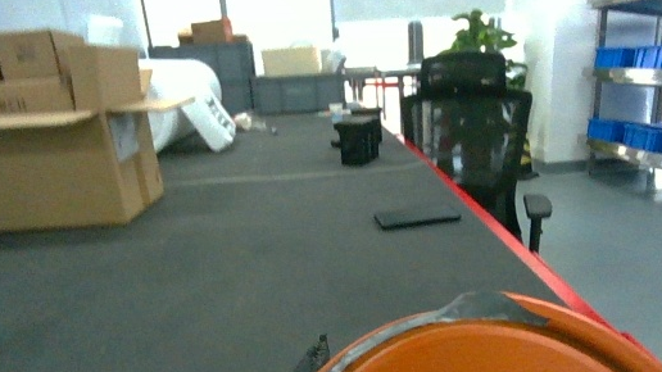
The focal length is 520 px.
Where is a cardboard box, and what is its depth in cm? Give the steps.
Location: (28, 54)
Endpoints: (37, 31), (40, 76)
Size in the image = sqrt((40 - 37)^2 + (76 - 31)^2) = 45 px
Actual size ≈ 8.9 cm
Distance from the camera = focal length * actual size / size in the image = 520 * 8.9 / 45 = 102.8 cm
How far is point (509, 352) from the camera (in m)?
0.080
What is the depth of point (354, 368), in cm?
8.5
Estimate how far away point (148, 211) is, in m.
1.236
